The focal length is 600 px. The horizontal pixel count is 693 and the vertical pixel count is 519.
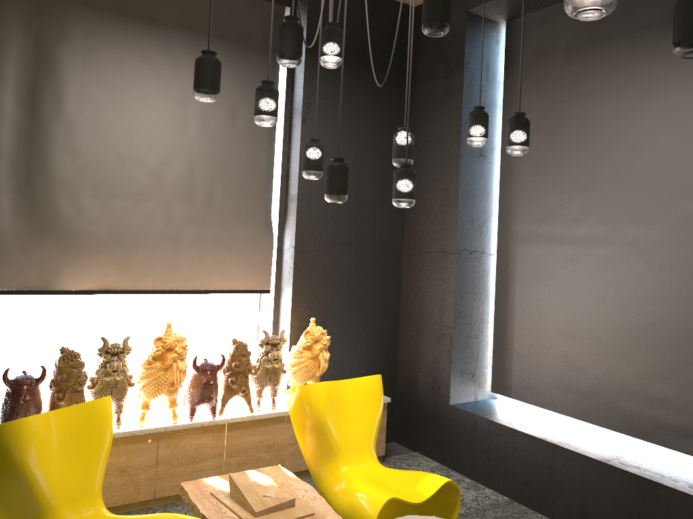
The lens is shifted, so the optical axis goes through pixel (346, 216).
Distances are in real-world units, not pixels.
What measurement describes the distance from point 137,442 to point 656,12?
4.38 m

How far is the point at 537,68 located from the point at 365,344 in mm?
2698

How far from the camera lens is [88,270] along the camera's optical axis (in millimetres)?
4142

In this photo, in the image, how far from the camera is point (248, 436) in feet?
13.6

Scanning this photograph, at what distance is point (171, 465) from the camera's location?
385 cm

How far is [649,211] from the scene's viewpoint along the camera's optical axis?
394cm

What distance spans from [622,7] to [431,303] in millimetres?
2650

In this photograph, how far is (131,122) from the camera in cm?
432

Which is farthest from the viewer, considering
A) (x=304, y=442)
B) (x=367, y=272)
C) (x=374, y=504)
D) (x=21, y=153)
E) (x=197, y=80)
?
(x=367, y=272)

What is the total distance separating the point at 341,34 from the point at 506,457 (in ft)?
10.2

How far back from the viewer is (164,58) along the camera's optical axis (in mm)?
4458

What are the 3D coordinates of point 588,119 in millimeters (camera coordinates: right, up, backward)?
(1768, 709, -4373)

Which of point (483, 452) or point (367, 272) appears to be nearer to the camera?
point (483, 452)

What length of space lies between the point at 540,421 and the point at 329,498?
5.87 ft

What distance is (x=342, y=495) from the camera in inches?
135

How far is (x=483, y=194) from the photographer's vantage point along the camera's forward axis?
16.4ft

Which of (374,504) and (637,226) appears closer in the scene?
(374,504)

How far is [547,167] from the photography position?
183 inches

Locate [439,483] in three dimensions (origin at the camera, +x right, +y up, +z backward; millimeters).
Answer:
(526, -1513, -3384)

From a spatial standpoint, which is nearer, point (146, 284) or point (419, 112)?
point (146, 284)

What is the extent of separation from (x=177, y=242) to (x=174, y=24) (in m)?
1.64

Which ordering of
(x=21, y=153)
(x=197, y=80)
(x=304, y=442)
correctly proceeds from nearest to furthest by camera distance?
(x=197, y=80) → (x=304, y=442) → (x=21, y=153)

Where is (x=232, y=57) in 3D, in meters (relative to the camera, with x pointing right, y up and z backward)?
(-0.91, 1.26, -4.75)
